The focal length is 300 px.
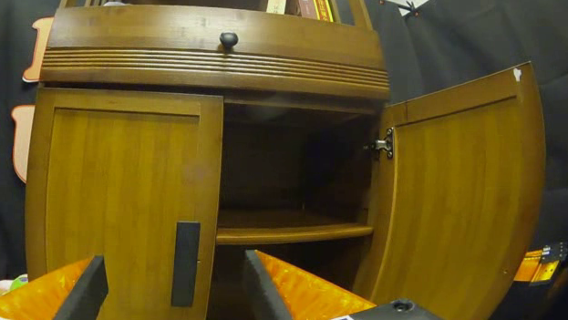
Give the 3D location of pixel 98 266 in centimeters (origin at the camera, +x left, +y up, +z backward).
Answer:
(8.9, -6.8, -12.1)

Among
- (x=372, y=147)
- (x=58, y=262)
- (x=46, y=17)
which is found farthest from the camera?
(x=46, y=17)

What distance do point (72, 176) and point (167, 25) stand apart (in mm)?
283

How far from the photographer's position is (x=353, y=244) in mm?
506

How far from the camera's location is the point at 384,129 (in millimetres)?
441

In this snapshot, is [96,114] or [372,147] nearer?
[96,114]

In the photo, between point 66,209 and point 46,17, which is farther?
point 46,17

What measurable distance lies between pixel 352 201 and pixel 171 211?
1.057 feet

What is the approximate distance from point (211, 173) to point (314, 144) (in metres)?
0.371

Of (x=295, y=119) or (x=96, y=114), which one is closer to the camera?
(x=96, y=114)

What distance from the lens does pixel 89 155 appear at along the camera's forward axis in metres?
0.321

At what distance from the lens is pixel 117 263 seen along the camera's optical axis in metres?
0.339

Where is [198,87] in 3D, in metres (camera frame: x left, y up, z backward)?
(0.111, 0.110, -0.363)

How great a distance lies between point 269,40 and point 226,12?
0.083m

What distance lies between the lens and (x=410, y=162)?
394mm

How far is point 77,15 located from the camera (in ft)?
1.006

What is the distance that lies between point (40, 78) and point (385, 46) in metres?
1.179

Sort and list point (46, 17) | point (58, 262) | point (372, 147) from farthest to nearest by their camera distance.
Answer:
point (46, 17)
point (372, 147)
point (58, 262)

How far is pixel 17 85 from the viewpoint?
62.0 cm

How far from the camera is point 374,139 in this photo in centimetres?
46.7

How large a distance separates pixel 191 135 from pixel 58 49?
0.246m

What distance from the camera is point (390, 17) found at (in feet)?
3.641

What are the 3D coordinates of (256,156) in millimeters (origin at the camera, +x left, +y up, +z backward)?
(66, 10, -702)
